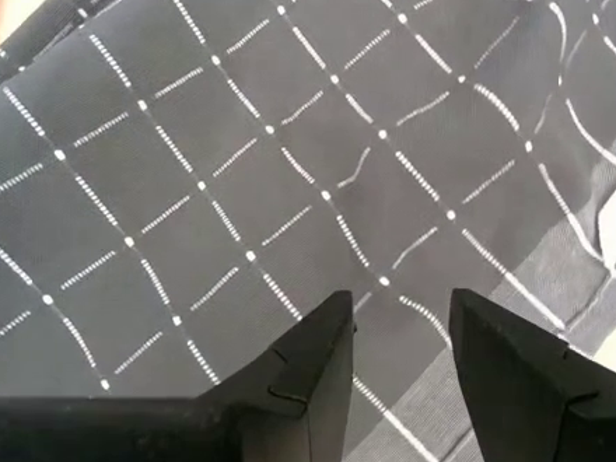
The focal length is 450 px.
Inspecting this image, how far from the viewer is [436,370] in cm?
15.7

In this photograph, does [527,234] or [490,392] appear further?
[527,234]

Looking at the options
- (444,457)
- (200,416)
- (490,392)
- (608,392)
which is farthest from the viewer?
(444,457)

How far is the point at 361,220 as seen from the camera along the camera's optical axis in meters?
0.169

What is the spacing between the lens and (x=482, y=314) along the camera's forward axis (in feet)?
0.283

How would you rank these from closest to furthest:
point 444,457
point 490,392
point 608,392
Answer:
point 608,392, point 490,392, point 444,457

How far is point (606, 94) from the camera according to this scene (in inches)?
6.63

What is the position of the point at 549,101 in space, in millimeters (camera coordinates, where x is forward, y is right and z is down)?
(169, 94, -51)

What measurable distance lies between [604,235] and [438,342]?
0.075 m

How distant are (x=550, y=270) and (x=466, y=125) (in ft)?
0.207

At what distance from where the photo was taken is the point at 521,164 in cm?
16.5

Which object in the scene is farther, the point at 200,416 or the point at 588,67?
the point at 588,67

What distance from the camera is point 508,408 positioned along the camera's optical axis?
7.0 cm

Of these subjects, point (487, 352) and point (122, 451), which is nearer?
point (122, 451)

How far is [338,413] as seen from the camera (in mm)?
80

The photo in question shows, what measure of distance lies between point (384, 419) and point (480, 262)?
6.6 cm

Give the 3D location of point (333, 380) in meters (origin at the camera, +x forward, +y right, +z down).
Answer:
(0.075, 0.004, 0.025)

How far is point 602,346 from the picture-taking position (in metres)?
0.154

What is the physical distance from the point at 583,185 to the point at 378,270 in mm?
85

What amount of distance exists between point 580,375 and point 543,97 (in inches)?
5.53

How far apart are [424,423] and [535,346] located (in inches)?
3.75

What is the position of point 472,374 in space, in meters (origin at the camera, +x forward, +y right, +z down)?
(0.087, 0.033, 0.028)

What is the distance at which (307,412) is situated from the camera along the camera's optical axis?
0.057 meters
